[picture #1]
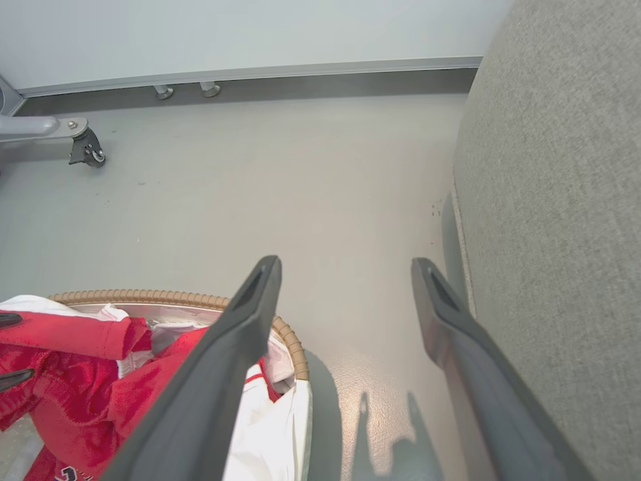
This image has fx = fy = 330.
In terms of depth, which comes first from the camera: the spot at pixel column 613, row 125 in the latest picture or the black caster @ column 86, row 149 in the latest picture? The spot at pixel column 613, row 125 in the latest picture, it seems.
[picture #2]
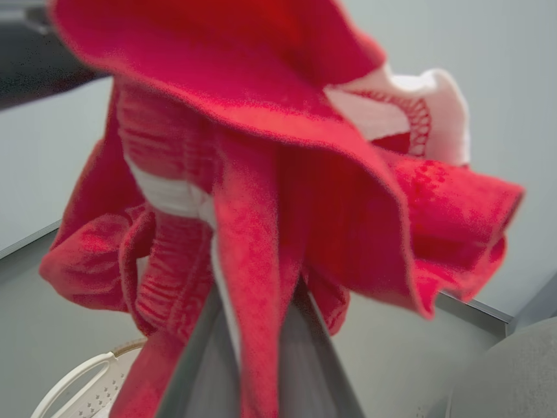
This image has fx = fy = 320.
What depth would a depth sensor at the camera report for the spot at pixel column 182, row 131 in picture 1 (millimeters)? Looks like 790 mm.
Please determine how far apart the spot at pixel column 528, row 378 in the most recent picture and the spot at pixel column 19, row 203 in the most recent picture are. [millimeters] approx 973 mm
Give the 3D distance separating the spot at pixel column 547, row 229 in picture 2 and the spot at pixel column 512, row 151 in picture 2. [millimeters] Roughly 171 mm.
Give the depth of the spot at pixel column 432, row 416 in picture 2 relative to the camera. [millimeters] It's roughly 607 mm from the lens.
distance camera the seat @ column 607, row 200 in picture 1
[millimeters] I'd estimate 143 mm.
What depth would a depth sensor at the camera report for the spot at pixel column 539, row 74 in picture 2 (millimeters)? Looks like 559 mm.
